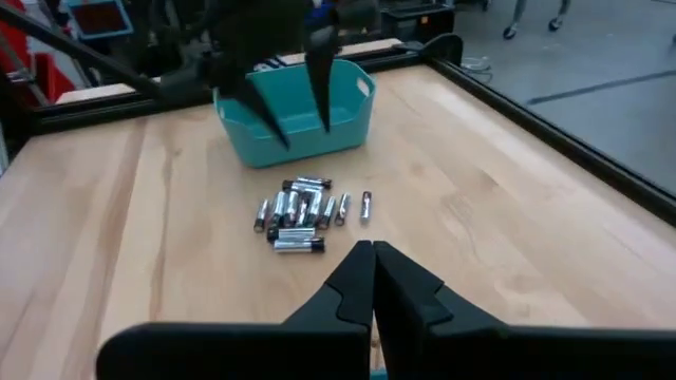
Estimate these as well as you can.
**Question:** I want to know how far the spot at pixel (548, 233) is from the camera. Give it in cm.
**Answer:** 33.9

**Question:** The spot at pixel (361, 141) to the spot at pixel (83, 321), how far (cm)?
**Answer:** 35.8

**Question:** How far into the scene is the spot at pixel (83, 321), counting from the camera (cm)?
**Answer:** 29.1

**Question:** From the spot at pixel (173, 84), how far is the spot at pixel (531, 60) (cm)?
**Answer:** 331.8

**Question:** hey which is further back, the spot at pixel (531, 60) or the spot at pixel (642, 240)
**Answer:** spot at pixel (531, 60)

**Question:** From where this photo was taken, how far away is the spot at pixel (173, 84) (cm)?
**Answer:** 26.3

**Question:** Looking at this photo, what's the depth of the spot at pixel (614, 135) (cm)?
**Answer:** 195.9

